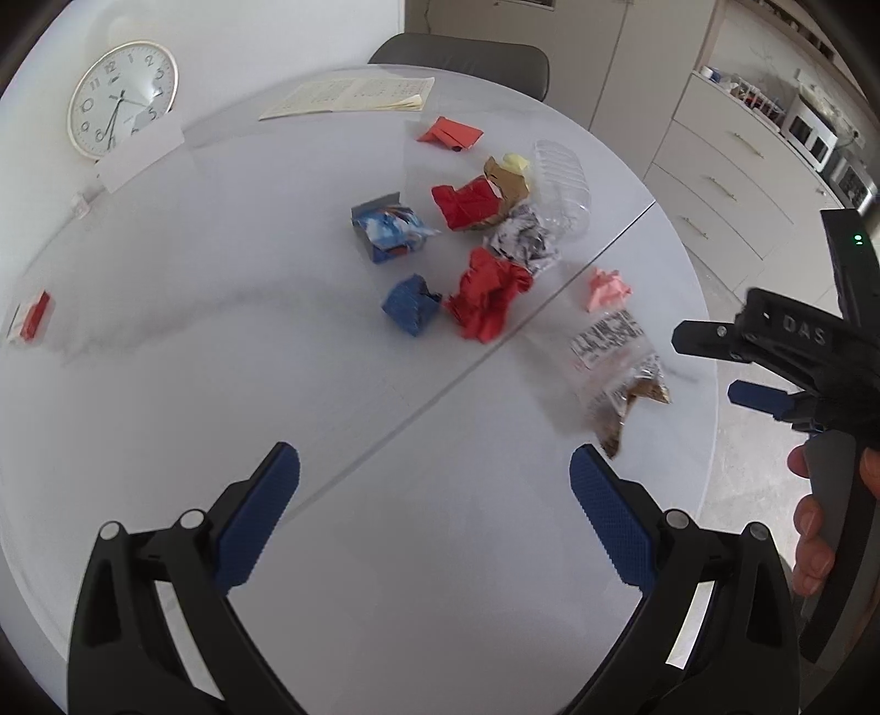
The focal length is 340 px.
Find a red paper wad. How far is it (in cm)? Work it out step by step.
Location: (487, 297)
Opposite edges: (465, 337), (505, 259)
Span in pixels = √((505 - 465)² + (337 - 259)²) = 88 px
True span ≈ 6.7 cm
Depth = focal length · true span / span in pixels = 340 · 6.7 / 88 = 25.9 cm
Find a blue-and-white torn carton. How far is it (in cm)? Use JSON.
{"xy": [388, 229], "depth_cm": 26.3}
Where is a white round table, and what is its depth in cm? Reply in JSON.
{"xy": [193, 385], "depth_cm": 22.6}
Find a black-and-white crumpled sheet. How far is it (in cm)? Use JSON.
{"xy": [523, 240], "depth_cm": 25.8}
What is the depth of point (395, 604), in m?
0.171
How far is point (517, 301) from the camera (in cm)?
27.6
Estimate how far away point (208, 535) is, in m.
0.060
